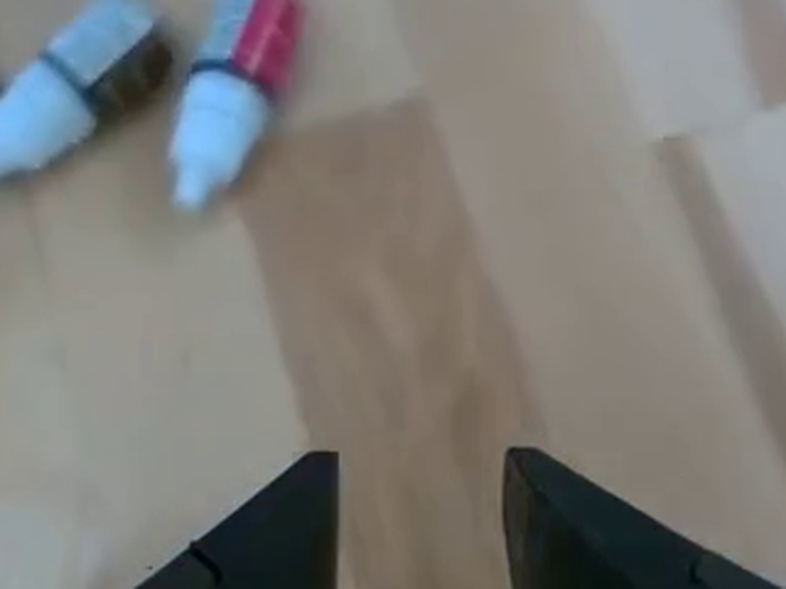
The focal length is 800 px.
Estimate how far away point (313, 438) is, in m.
0.161
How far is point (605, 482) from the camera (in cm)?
16.0
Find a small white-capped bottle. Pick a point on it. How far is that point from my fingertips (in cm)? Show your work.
Where the fingertips would meet: pixel (428, 490), depth ≈ 11.0 cm
Small white-capped bottle: pixel (241, 65), depth ≈ 15.7 cm
Ahead = object depth − fingertip depth = 15.7 − 11.0 = 4.7 cm
Right of the fingertips ≈ -3.2 cm
Down from the fingertips ≈ -7.6 cm
Total distance = √(ahead² + right² + down²) = √(4.7² + (-3.2)² + (-7.6)²) = 9.5 cm
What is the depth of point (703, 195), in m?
0.172
